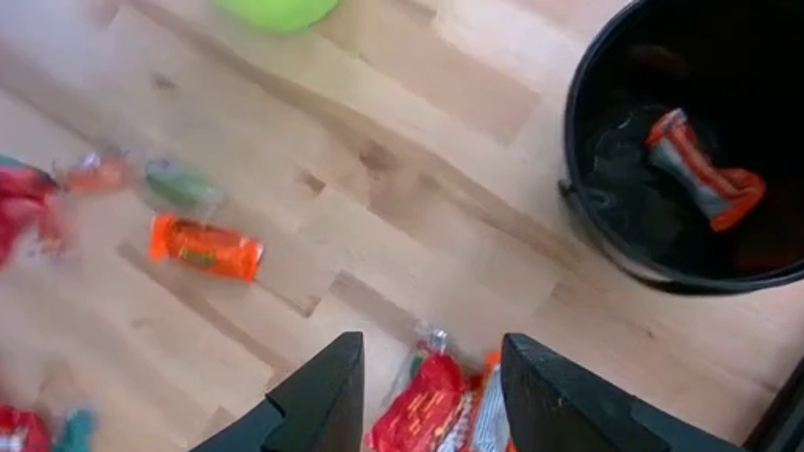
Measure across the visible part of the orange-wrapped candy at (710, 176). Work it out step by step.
Real span ~ 7.7 cm
Endpoints: (656, 122), (746, 213)
Span in pixels = sqrt((746 - 656)**2 + (213 - 122)**2) = 128 px
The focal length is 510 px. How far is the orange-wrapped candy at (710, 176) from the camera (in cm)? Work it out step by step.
Distance = focal length * real span / span in pixels = 510 * 7.7 / 128 = 30.7 cm
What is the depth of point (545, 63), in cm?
34.9
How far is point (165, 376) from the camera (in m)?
0.372
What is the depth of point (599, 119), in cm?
33.2
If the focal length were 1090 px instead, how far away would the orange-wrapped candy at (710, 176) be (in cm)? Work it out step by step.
Distance = focal length * real span / span in pixels = 1090 * 7.7 / 128 = 65.6 cm
